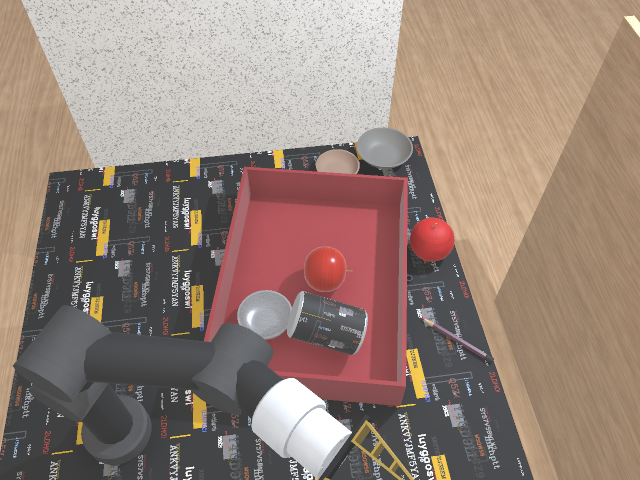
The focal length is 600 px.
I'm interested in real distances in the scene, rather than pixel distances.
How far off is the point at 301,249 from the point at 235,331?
417mm

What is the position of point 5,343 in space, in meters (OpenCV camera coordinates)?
(-0.964, 0.317, 1.828)

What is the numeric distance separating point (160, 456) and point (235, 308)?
0.26 meters

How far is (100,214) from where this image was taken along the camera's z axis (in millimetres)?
1128

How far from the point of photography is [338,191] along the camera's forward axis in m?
1.12

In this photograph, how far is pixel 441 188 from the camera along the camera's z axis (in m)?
2.20

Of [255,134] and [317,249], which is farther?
[255,134]

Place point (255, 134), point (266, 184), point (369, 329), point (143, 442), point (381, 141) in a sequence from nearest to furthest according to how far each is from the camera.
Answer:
point (143, 442) → point (369, 329) → point (266, 184) → point (381, 141) → point (255, 134)

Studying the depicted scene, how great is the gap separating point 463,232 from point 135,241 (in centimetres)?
129.7

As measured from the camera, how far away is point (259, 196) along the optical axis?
3.772 ft

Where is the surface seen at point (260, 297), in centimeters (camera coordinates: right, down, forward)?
(-9.9, 9.6, 99.6)

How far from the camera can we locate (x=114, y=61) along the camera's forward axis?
131.1cm

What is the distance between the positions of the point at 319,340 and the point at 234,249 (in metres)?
0.24

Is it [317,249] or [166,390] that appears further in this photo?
[317,249]

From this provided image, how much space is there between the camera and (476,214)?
83.77 inches

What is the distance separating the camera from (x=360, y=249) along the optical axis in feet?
3.53

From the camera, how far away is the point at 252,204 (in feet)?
3.73

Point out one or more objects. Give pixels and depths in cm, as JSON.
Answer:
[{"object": "can", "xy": [327, 323], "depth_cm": 89.2}]
